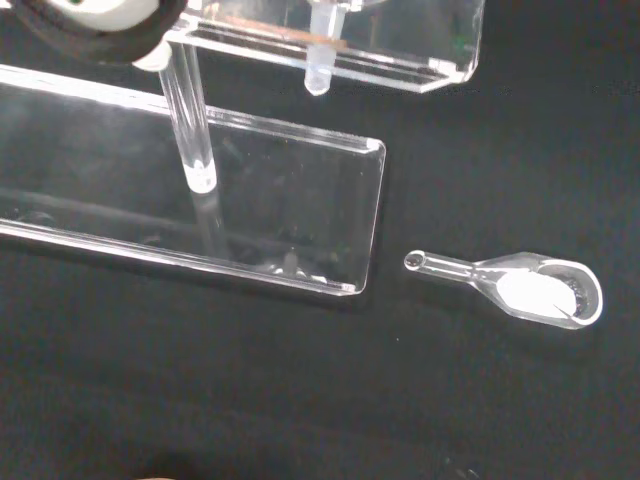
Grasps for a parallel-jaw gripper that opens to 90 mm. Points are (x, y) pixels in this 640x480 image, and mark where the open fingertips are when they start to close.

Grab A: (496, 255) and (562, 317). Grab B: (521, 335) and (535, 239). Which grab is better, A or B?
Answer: B

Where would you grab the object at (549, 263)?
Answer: [[521, 331], [535, 243]]

